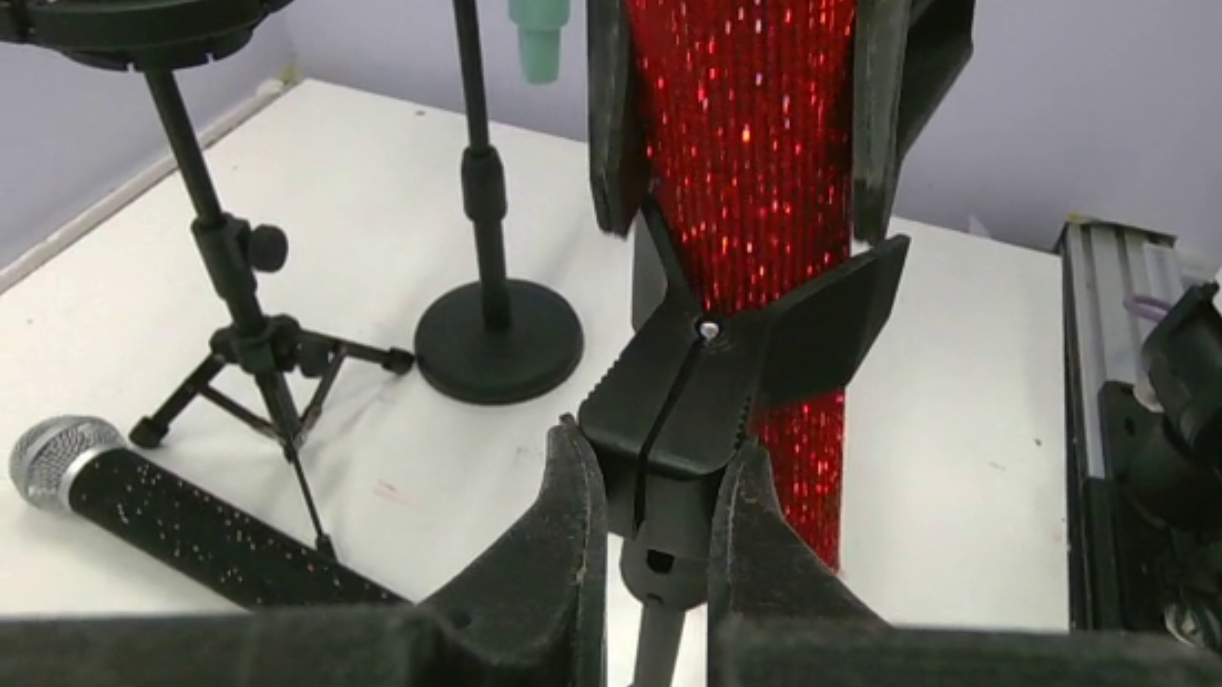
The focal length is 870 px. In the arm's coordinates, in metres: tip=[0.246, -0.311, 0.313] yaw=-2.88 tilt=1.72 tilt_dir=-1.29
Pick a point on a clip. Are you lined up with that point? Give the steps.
Clip: pixel (735, 368)
Spot straight below the gripper: (678, 465)
Error right in the image ≈ 0.008 m
Error up in the image ≈ 0.012 m
Image right, in the arm's axes = (cos(yaw), sin(yaw)) = (cos(-2.88), sin(-2.88)) = (-0.966, -0.259)
Image up, in the arm's axes = (-sin(yaw), cos(yaw)) = (0.259, -0.966)
Move = error right · image right + error up · image up = 0.008 · (-0.966, -0.259) + 0.012 · (0.259, -0.966) = (-0.005, -0.014) m
Goal = tip + move = (0.246, -0.311) + (-0.005, -0.014) = (0.241, -0.325) m
Distance to move = √((-0.005)² + (-0.014)²) = 0.015 m
Lined up (within 0.02 m)? 0.015 < 0.02, so yes
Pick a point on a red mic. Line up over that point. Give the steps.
Red mic: pixel (744, 147)
Spot straight below the gripper: (678, 465)
Error right in the image ≈ 0.007 m
Error up in the image ≈ 0.032 m
Image right, in the arm's axes = (cos(yaw), sin(yaw)) = (cos(-2.88), sin(-2.88)) = (-0.966, -0.259)
Image up, in the arm's axes = (-sin(yaw), cos(yaw)) = (0.259, -0.966)
Move = error right · image right + error up · image up = 0.007 · (-0.966, -0.259) + 0.032 · (0.259, -0.966) = (0.002, -0.033) m
Goal = tip + move = (0.246, -0.311) + (0.002, -0.033) = (0.248, -0.344) m
Distance to move = √(0.002² + (-0.033)²) = 0.033 m
Lined up before moving (within 0.02 m)? 0.033 ≥ 0.02, so no
